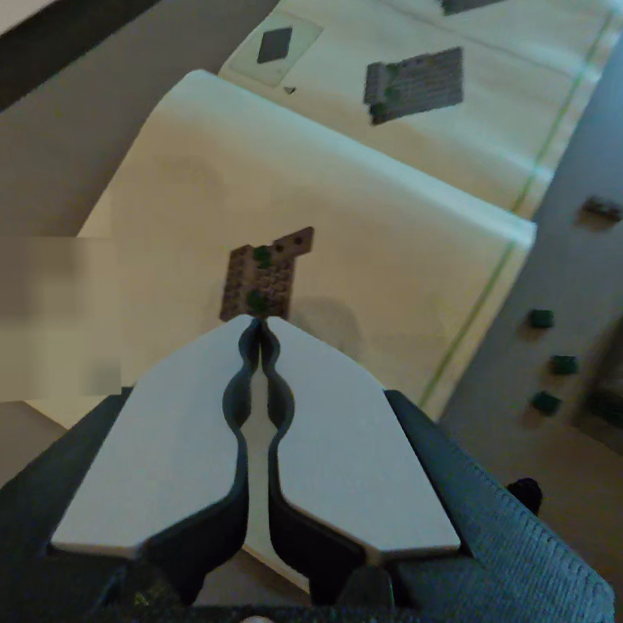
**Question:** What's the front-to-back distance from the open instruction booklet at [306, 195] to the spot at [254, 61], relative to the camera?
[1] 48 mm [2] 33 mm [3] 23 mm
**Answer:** [1]

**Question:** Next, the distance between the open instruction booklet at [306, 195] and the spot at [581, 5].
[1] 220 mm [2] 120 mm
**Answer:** [1]

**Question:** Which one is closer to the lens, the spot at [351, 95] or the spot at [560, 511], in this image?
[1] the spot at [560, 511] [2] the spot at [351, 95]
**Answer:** [1]

